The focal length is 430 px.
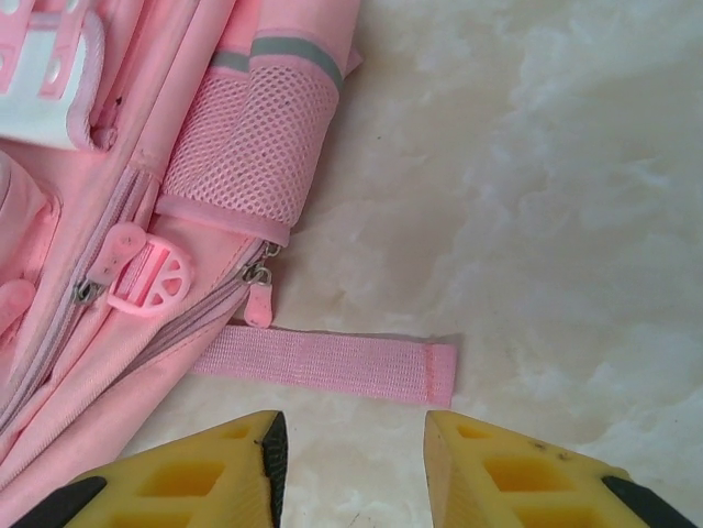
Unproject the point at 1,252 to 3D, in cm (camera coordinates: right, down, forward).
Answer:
(-14.8, -0.7, 18.0)

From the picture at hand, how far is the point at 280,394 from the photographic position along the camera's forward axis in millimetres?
209

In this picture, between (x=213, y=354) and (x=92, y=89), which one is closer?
(x=92, y=89)

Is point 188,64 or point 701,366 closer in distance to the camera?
point 701,366

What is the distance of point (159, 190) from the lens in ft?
0.648

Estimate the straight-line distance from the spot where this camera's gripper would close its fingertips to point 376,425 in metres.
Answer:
0.104

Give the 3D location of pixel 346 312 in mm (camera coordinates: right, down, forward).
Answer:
(-2, 21, 208)

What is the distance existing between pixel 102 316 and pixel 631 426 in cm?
21.7

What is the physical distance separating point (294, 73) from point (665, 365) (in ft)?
0.625

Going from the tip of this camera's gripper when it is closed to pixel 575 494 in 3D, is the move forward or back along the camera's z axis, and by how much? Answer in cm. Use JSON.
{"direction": "back", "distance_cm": 3.4}

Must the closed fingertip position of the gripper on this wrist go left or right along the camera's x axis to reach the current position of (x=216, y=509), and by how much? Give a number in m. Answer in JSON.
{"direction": "left", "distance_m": 0.019}

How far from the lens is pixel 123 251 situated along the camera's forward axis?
0.175m

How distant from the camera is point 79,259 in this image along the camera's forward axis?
0.598 ft

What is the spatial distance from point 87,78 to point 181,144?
0.155 ft

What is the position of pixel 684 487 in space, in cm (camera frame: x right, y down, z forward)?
(11.8, 7.8, 15.2)

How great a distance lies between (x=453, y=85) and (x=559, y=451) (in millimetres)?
194

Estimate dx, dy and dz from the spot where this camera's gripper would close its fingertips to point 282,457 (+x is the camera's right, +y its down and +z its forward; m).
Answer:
(-0.016, 0.006, 0.001)

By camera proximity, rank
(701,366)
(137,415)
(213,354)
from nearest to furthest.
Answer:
1. (701,366)
2. (137,415)
3. (213,354)

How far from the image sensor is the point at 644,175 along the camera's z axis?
0.181 meters

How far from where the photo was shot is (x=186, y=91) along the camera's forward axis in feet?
0.647

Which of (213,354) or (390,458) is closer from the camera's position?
(390,458)

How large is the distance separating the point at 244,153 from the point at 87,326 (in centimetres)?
9.9

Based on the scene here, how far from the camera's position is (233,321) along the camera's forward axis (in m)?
0.220

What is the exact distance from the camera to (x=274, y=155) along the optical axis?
18.6cm

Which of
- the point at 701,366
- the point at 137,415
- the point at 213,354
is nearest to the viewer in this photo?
the point at 701,366

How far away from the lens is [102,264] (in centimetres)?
17.6
